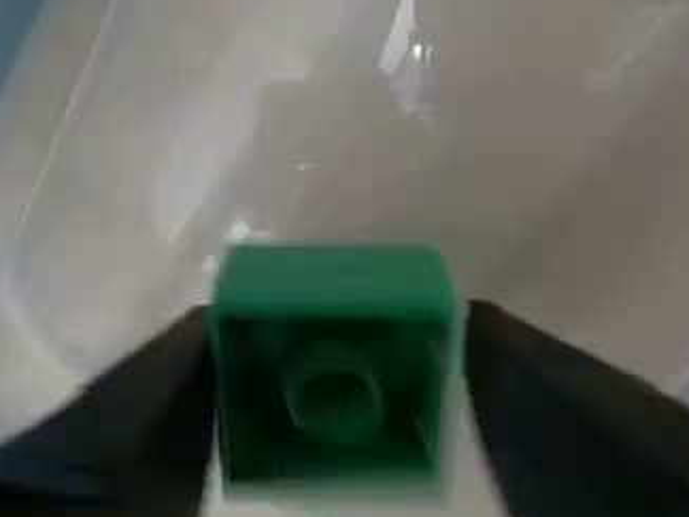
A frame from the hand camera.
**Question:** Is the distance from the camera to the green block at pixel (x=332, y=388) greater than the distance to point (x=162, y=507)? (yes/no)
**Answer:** Yes.

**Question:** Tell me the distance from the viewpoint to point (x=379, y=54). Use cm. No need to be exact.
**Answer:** Roughly 12 cm.

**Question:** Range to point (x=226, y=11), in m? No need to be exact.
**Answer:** Roughly 0.12 m.

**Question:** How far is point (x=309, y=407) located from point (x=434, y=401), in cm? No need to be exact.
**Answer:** Roughly 2 cm.

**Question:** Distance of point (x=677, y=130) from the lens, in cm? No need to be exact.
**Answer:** Roughly 11 cm.

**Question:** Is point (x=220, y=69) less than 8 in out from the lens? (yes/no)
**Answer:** Yes.

